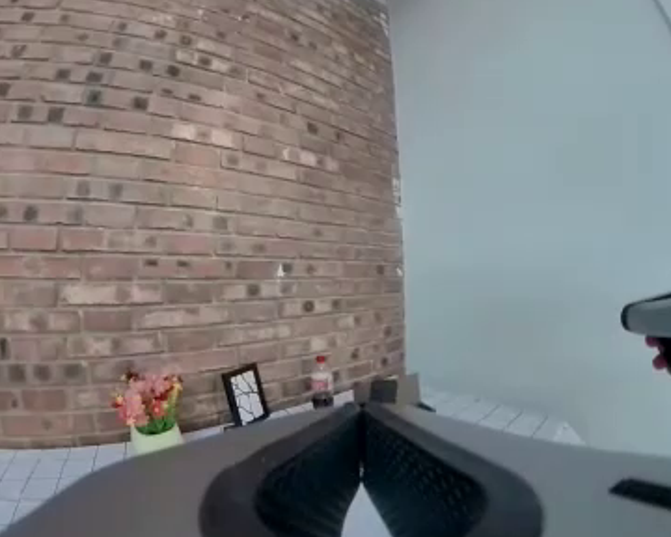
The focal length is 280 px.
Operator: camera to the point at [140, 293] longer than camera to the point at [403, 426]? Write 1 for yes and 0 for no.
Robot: 1
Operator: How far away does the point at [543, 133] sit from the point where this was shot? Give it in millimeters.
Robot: 661 millimeters.
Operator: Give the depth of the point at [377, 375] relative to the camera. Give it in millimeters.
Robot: 1010 millimeters.
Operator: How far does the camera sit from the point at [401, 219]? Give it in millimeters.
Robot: 1120 millimeters.
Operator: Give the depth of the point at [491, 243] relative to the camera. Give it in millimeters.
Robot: 817 millimeters.
